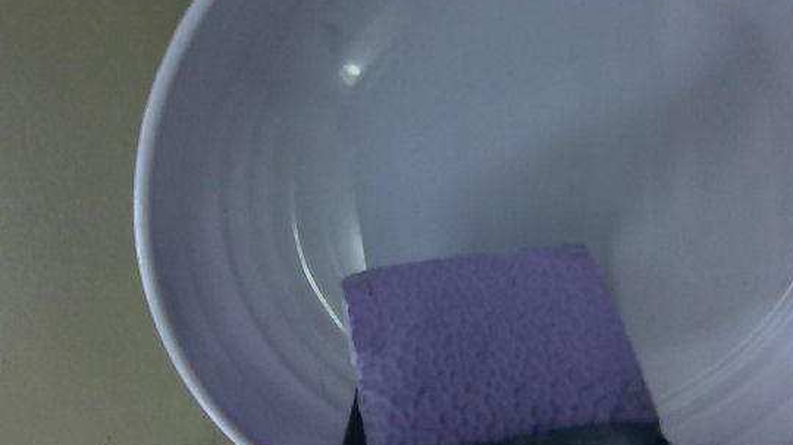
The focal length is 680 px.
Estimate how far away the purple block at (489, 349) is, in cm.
13.5
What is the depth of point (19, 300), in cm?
18.6
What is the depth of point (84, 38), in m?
0.16
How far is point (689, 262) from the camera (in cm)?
19.4
